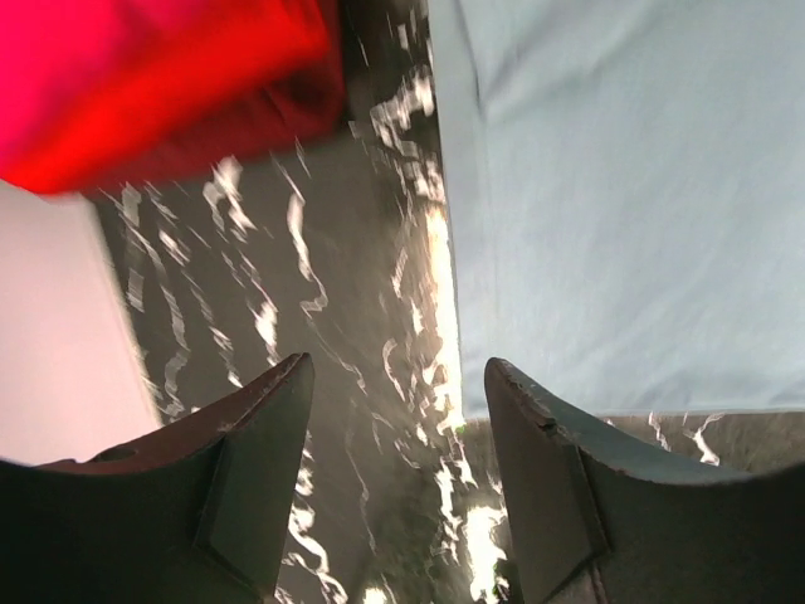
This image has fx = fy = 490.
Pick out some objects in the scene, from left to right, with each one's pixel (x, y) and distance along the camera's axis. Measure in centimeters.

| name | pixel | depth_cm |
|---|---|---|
| red cloth | [249, 77] | 22.1 |
| light blue cloth | [625, 179] | 24.8 |

